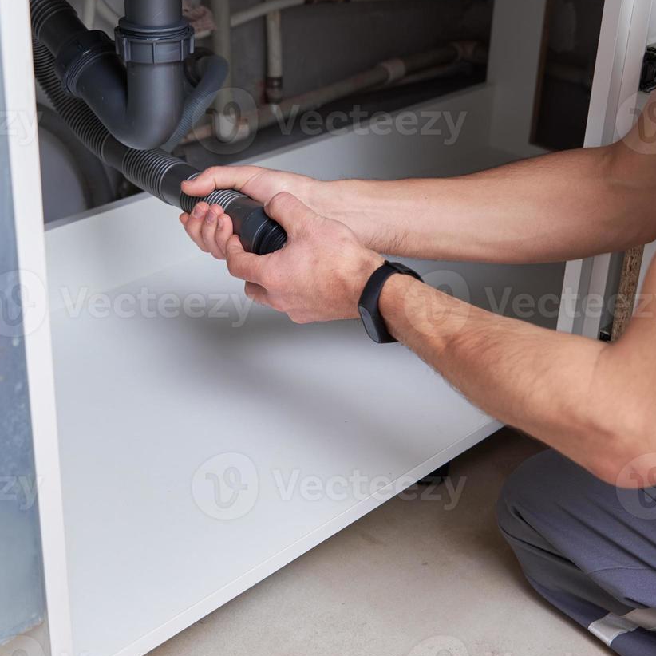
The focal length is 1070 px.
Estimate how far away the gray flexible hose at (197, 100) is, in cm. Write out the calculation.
Opposite edges: (200, 48), (171, 151)
True span: about 11.4 cm
Apparent span = sqrt((200 - 171)^2 + (151 - 48)^2) = 107 px
Distance from the camera = focal length * true span / apparent span = 1070 * 11.4 / 107 = 114.0 cm
